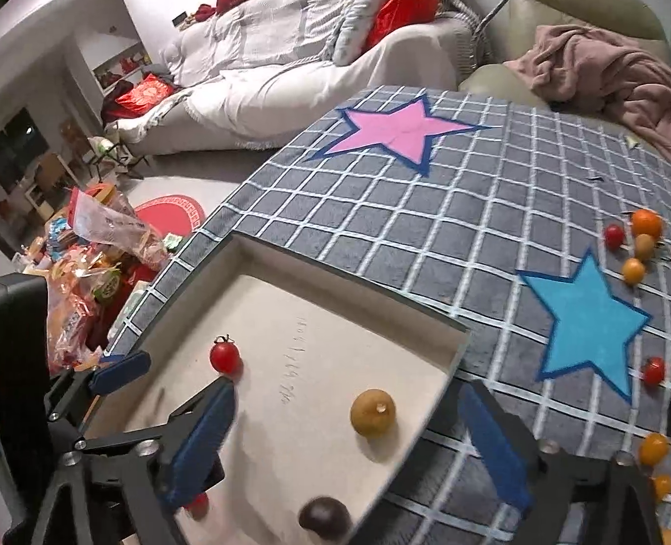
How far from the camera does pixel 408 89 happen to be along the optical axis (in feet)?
1.514

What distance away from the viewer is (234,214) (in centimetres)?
32.7

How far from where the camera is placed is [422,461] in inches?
5.58

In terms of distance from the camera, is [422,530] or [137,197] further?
[137,197]

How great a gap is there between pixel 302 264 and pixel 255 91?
3.887ft

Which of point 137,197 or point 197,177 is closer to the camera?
point 197,177

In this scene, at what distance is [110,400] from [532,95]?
91.7 centimetres

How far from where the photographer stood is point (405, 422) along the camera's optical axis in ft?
0.517

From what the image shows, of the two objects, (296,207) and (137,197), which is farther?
(137,197)

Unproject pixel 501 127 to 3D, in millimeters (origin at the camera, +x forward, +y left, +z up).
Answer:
(334, -218, 202)

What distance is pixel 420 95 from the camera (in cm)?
43.9

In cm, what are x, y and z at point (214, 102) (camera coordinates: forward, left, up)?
(123.2, 58.5, 83.8)

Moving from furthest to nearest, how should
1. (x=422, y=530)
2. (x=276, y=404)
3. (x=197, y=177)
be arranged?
(x=197, y=177) → (x=276, y=404) → (x=422, y=530)

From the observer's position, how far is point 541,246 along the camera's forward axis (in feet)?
0.692

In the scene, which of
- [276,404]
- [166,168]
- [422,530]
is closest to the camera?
[422,530]

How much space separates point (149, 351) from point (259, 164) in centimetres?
147.5

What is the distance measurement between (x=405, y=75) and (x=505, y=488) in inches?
35.60

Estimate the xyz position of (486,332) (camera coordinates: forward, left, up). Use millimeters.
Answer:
(181, -99, -38)

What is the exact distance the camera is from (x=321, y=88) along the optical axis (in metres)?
0.908

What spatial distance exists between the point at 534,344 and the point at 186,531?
27.2 centimetres

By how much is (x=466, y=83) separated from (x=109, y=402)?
90.8 cm

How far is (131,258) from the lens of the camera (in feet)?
1.986

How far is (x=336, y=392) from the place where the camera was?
179 millimetres
